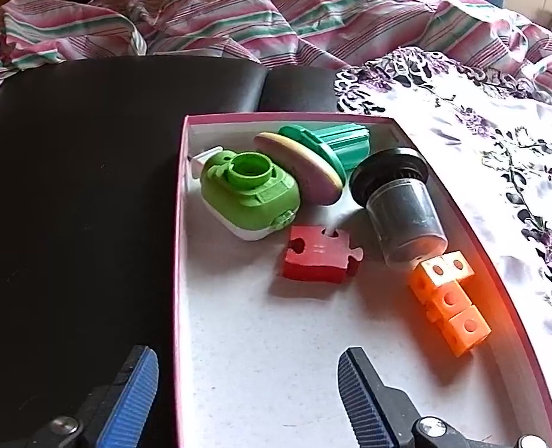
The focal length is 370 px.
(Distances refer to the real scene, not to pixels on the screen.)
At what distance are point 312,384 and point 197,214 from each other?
13.6 centimetres

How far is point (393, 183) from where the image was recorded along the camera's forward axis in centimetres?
22.2

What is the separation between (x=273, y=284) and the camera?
213 millimetres

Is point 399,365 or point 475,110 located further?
point 475,110

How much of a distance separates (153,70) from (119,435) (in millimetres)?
466

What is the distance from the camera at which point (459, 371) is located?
0.597 feet

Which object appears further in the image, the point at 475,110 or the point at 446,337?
the point at 475,110

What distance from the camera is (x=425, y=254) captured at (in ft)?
0.689

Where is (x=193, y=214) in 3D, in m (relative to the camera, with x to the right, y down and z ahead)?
(-0.056, -0.007, 0.248)

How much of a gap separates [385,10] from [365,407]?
71.8 cm

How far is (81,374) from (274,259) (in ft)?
0.440

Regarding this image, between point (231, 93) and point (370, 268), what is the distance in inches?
10.59

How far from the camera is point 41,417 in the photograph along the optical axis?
0.146 metres

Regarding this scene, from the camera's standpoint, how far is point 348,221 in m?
0.257

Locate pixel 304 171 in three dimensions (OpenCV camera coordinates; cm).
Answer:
(1.9, -3.4, 23.6)

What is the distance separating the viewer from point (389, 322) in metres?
0.202

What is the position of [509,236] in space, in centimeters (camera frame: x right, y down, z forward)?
(20.7, 0.6, 27.8)

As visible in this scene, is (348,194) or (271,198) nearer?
(271,198)

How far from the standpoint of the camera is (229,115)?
0.959ft

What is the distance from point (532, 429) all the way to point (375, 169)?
0.187 metres

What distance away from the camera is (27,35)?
1.622ft

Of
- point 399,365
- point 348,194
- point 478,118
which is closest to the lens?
point 399,365

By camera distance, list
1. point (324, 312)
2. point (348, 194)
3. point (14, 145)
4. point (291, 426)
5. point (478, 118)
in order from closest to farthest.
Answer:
point (291, 426) < point (324, 312) < point (348, 194) < point (14, 145) < point (478, 118)
